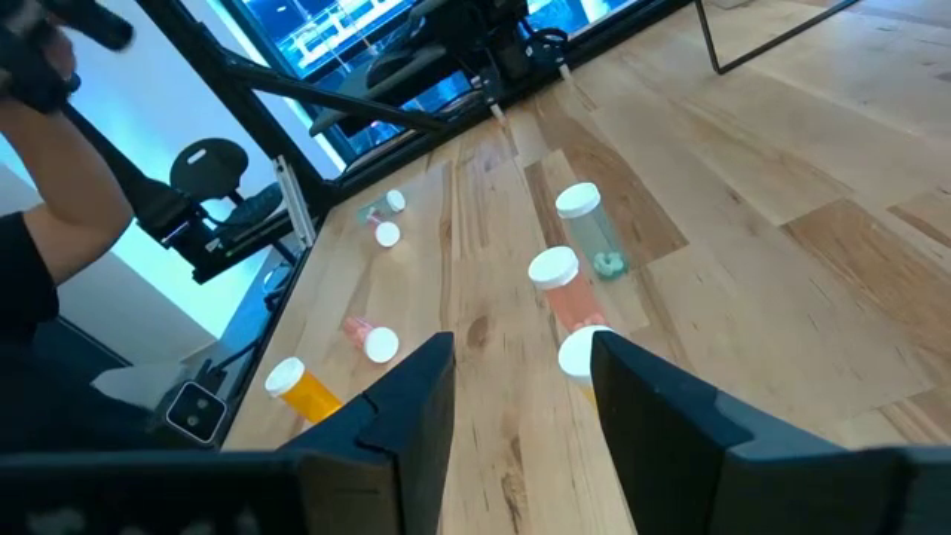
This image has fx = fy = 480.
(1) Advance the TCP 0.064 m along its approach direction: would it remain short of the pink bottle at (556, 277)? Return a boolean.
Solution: true
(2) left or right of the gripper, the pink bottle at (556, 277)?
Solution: right
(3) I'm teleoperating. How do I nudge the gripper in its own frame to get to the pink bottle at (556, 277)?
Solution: right by 0.024 m; down by 0.033 m; forward by 0.128 m
